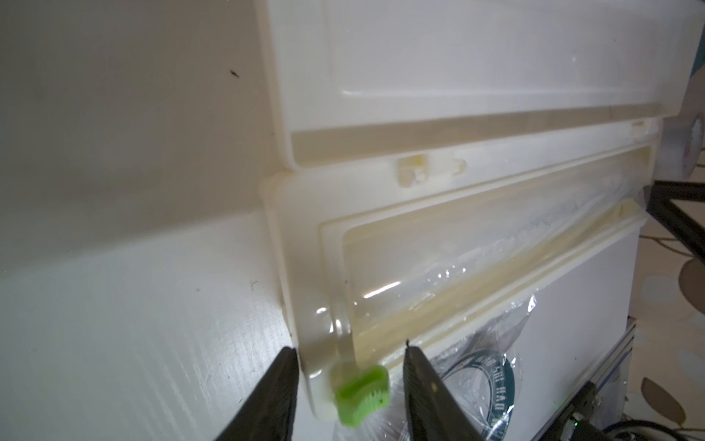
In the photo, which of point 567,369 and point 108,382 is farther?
point 567,369

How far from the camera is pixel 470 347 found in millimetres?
261

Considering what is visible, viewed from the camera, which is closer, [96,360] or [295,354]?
[295,354]

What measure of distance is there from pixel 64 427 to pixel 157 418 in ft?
0.122

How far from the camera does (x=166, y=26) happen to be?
0.368ft

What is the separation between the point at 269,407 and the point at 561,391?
1.802ft

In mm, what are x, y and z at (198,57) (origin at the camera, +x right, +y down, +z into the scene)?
(-74, -73, 119)

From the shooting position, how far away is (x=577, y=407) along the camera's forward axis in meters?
0.426

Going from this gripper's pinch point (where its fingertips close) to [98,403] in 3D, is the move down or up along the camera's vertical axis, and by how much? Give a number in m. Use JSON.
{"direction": "down", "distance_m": 0.037}

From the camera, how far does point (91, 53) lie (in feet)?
0.338

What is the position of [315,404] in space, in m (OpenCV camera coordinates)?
(-0.015, 0.072, 0.102)

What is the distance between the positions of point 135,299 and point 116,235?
0.032m

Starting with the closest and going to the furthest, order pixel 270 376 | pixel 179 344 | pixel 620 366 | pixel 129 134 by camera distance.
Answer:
pixel 270 376 → pixel 129 134 → pixel 179 344 → pixel 620 366

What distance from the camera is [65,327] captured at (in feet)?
0.375

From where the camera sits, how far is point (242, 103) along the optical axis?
12.9cm

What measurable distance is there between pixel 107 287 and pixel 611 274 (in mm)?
645

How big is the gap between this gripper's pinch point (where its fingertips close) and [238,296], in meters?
0.085

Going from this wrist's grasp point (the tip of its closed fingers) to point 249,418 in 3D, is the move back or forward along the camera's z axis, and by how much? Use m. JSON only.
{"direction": "back", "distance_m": 0.034}

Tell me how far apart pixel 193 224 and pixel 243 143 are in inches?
1.89

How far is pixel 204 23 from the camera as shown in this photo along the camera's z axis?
11.8 centimetres

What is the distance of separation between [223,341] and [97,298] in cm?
6.3

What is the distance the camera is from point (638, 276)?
0.510 meters

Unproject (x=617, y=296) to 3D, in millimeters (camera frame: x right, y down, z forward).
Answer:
(494, 134, 457)

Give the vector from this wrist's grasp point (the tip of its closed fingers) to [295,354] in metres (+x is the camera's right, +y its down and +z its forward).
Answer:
(-0.021, -0.004, -0.005)

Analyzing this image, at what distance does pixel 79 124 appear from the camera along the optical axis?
0.105 metres

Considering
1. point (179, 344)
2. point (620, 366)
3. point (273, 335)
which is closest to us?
point (179, 344)

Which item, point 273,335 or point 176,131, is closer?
point 176,131
